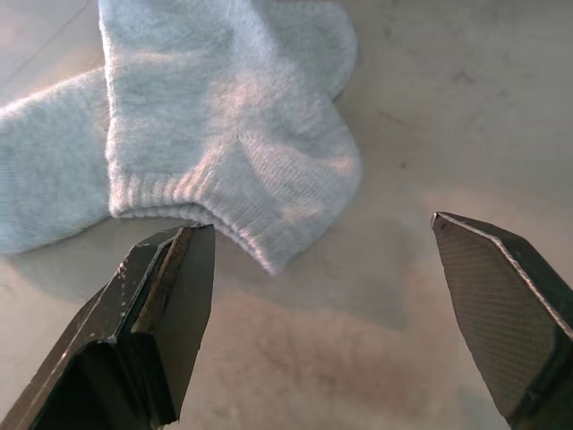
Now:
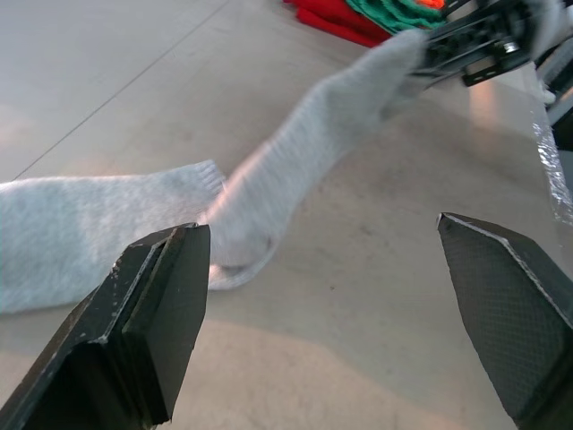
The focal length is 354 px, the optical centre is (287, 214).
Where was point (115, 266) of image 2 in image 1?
on the gripper
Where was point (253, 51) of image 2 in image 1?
out of view
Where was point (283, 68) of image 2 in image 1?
out of view
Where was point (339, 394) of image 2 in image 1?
[405, 306]
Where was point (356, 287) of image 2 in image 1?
[437, 148]
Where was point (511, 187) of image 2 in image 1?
out of view
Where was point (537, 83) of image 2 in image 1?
out of view
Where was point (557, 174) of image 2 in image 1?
out of view
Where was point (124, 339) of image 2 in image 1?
on the gripper
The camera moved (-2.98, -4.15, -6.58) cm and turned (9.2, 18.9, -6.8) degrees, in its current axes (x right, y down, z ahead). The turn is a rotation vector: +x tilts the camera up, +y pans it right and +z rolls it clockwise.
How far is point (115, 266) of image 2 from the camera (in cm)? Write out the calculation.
Match in image 1: it moves with the camera, so can't triangulate
Depth by eye ≈ 6.9 cm
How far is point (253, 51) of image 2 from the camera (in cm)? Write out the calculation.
Match in image 1: out of view, so can't triangulate
Depth by eye ≈ 34.7 cm
